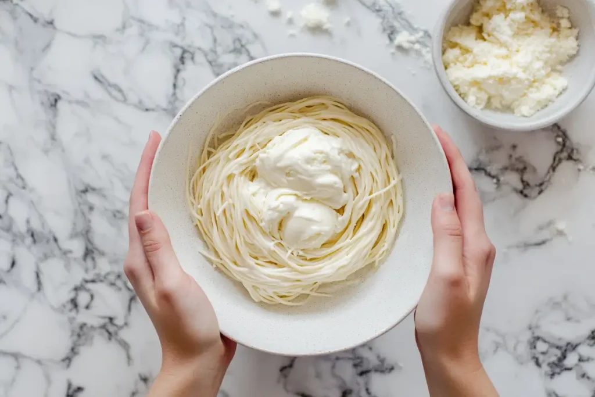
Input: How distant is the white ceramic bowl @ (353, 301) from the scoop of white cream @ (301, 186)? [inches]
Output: 3.7
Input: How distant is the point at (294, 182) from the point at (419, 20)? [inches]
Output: 7.1
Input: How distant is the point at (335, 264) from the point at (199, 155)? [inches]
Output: 5.2
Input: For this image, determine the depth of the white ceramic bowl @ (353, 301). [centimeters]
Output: 61.9
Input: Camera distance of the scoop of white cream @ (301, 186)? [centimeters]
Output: 60.8
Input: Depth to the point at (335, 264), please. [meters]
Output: 0.616
